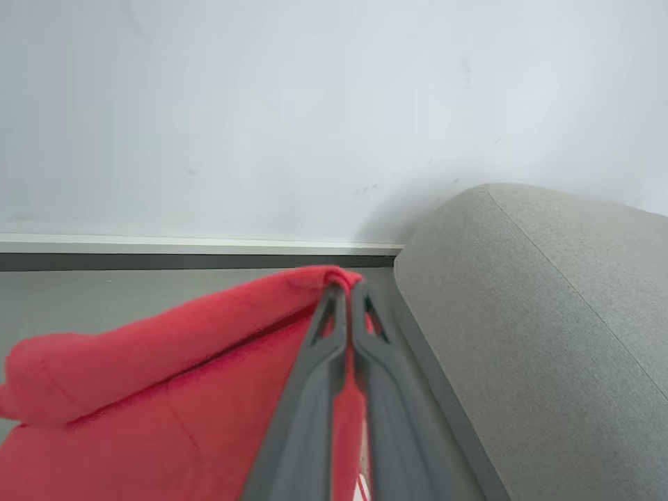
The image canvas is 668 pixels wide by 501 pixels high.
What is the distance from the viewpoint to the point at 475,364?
457 millimetres

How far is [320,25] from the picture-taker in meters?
0.40

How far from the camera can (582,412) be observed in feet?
1.13

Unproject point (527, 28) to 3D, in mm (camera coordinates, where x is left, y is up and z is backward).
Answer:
(-280, 322, -485)

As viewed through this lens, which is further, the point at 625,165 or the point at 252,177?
the point at 625,165

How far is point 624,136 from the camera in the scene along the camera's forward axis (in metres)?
0.76

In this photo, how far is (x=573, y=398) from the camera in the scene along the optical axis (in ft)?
1.16

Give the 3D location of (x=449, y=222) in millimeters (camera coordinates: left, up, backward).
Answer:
(-179, 44, -524)

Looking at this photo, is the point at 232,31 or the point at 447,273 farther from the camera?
the point at 447,273

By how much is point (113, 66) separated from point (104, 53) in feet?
0.04

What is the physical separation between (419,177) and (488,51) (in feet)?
0.72

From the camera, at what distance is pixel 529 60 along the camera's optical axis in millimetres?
526

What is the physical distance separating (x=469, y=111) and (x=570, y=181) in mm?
450

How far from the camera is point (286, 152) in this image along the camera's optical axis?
503mm

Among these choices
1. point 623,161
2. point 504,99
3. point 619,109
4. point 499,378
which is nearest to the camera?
point 499,378

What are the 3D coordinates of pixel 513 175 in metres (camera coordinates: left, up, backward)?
(-0.386, 0.162, -0.724)

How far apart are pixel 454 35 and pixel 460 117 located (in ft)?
0.45

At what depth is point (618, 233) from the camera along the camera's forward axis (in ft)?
1.58

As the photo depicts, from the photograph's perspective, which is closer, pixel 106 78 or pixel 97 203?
pixel 106 78

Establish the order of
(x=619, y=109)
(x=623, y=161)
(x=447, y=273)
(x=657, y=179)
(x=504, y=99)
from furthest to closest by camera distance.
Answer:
(x=657, y=179)
(x=623, y=161)
(x=619, y=109)
(x=504, y=99)
(x=447, y=273)

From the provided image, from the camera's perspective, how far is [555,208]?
48.6cm

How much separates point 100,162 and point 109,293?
7.98 inches

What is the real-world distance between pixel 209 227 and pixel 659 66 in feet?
2.95
